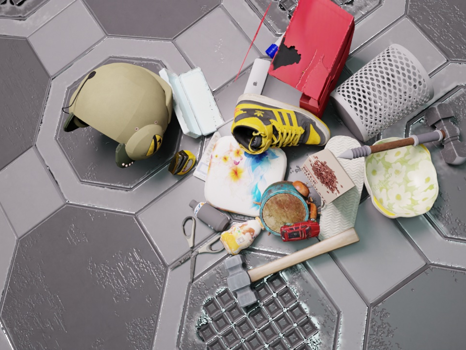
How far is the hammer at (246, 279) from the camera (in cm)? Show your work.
Edge pixels: (236, 298), (353, 228)
Physical size across the view: about 32.0 cm
Size in the image = sqrt((353 - 236)^2 + (298 - 228)^2) = 136 px
Focal length: about 450 px
Depth = focal length * physical size / size in the image = 450 * 32.0 / 136 = 105.9 cm
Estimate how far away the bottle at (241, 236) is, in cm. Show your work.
Edge pixels: (223, 246), (260, 222)
Physical size across the view: about 10.7 cm
Size in the image = sqrt((260 - 223)^2 + (246 - 222)^2) = 44 px
Depth = focal length * physical size / size in the image = 450 * 10.7 / 44 = 109.4 cm
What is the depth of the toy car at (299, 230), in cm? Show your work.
Edge pixels: (280, 235), (319, 226)
Physical size across the view: about 9.1 cm
Size in the image = sqrt((319 - 280)^2 + (235 - 226)^2) = 40 px
Depth = focal length * physical size / size in the image = 450 * 9.1 / 40 = 102.4 cm
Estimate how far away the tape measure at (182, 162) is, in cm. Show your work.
Edge pixels: (168, 164), (196, 164)
Physical size across the view: about 7.0 cm
Size in the image = 196 - 168 = 28 px
Depth = focal length * physical size / size in the image = 450 * 7.0 / 28 = 112.5 cm
